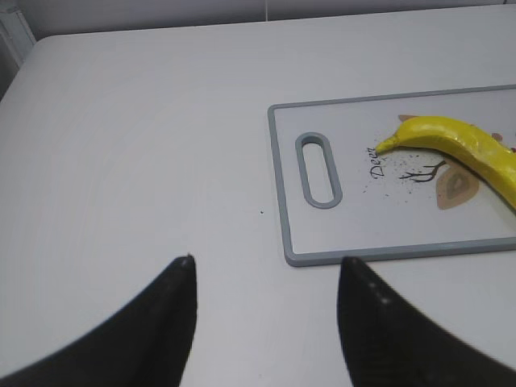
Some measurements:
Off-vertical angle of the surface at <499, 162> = 80 deg
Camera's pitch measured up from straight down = 37 deg
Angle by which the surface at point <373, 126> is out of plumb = 89 deg
